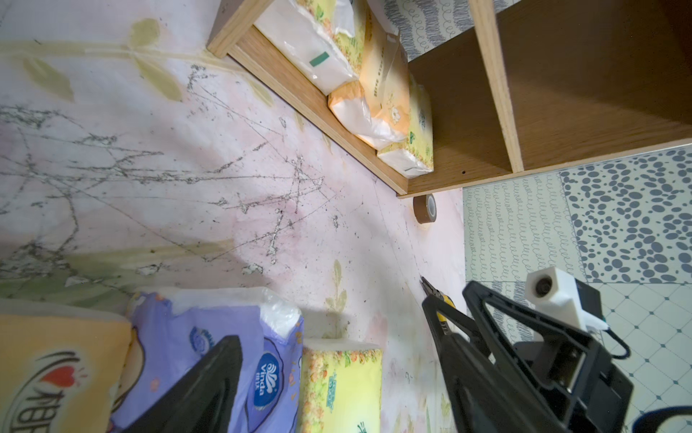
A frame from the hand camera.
The distance between the lens and the point at [400, 97] is 28.7 centimeters.
The distance between the lens and the point at [597, 102] is 27.4 centimeters.
Taking the point at [164, 254] as the reference, the point at [526, 95] is farther away by 17.7 centimeters.
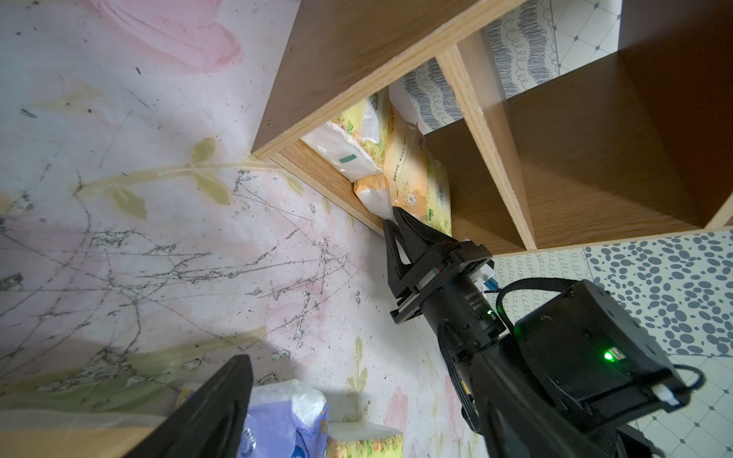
The distance between the lens and the point at [664, 95] is 27.5 centimeters.
The distance between the lens and the point at [568, 383] is 16.6 centimeters.
Taking the point at [271, 255] as the reference, the point at [569, 21] is farther away by 22.1 centimeters.
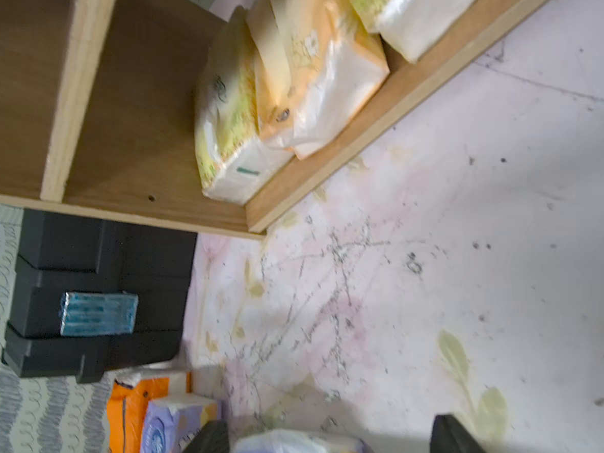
The distance between the lens and the point at [539, 198] is 15.2 centimeters.
The distance between the lens and the point at [234, 352] is 36.3 centimeters.
Taking the point at [457, 260] as the reference, the point at [234, 192] is farther away by 12.9 centimeters.
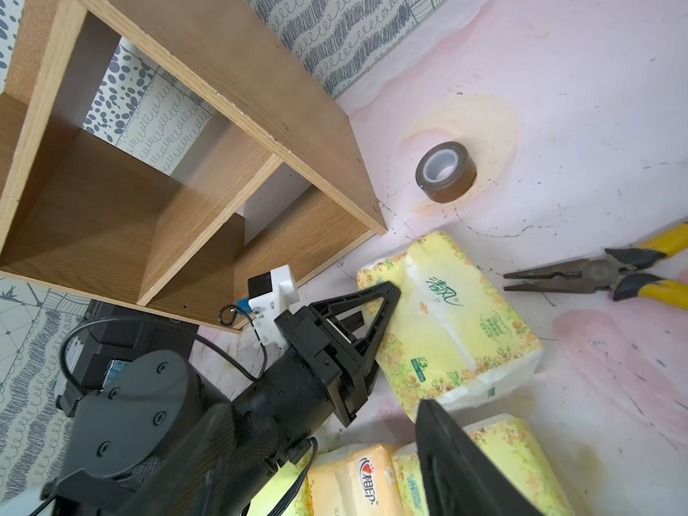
The distance between the lens and the point at [532, 291] is 24.7 centimeters.
The distance between the lens and the point at [65, 184] is 37.3 centimeters.
Taking the point at [643, 493] as the reference, the point at [324, 464] is farther away by 8.3 centimeters.
